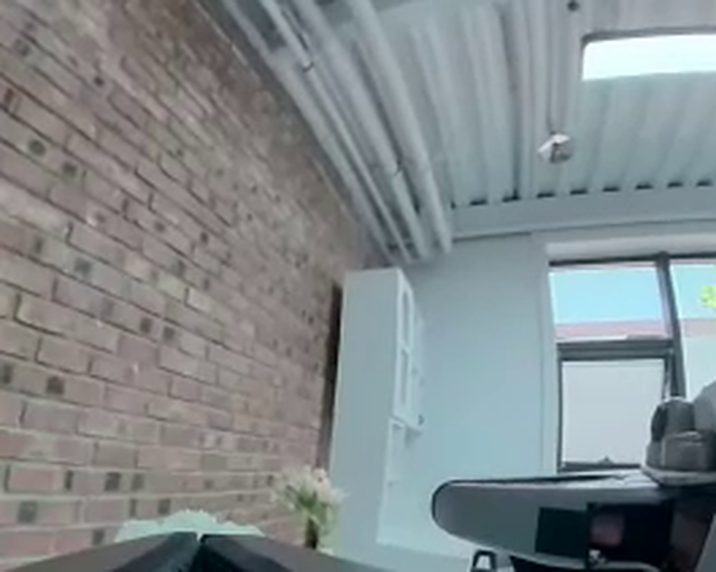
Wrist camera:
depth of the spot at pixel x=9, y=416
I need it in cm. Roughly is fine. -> 46
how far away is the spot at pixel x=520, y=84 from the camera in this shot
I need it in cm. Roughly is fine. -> 221
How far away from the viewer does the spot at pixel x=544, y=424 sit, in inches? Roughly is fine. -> 105
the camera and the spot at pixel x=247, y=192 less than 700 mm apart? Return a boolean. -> false
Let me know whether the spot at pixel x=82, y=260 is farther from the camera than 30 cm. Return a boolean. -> true
